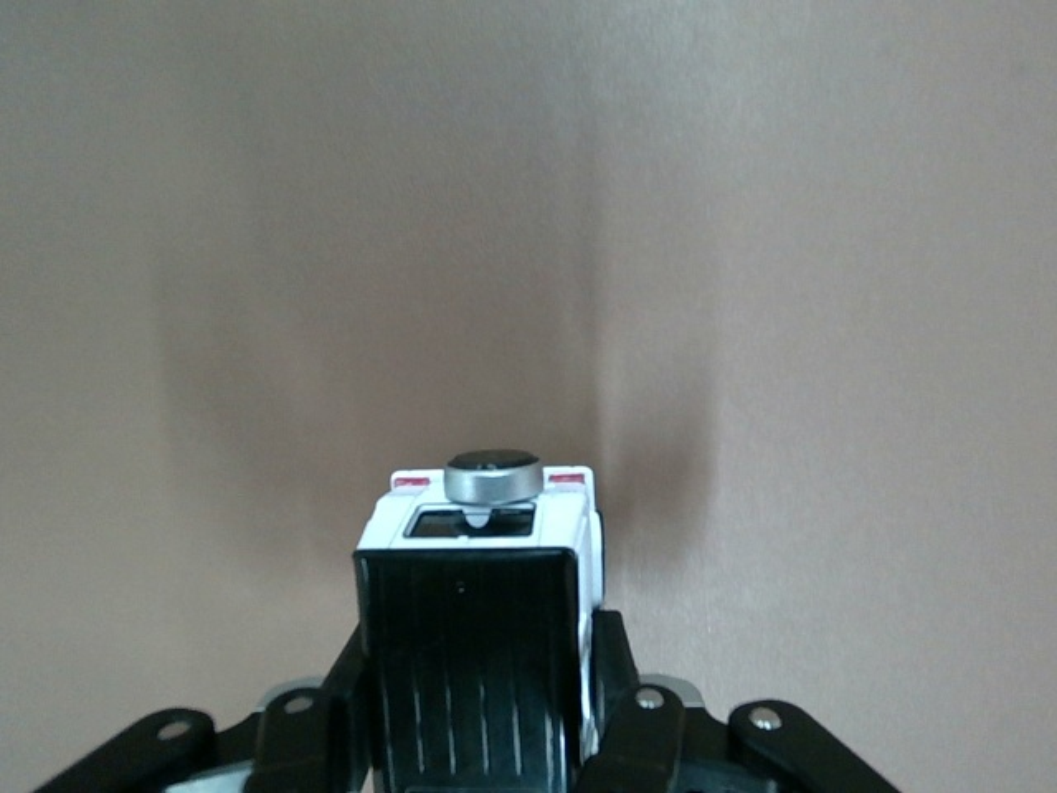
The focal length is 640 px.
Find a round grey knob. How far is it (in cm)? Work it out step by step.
Position in the image: (489, 478)
Opposite edges: (445, 477), (542, 477)
Apparent size = 542 − 445 = 97 px
Actual size ≈ 2.0 cm
Distance from the camera = focal length × actual size / apparent size = 640 × 2.0 / 97 = 13.2 cm
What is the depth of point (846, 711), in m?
0.169
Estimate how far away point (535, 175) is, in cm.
15.7
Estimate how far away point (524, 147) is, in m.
0.156
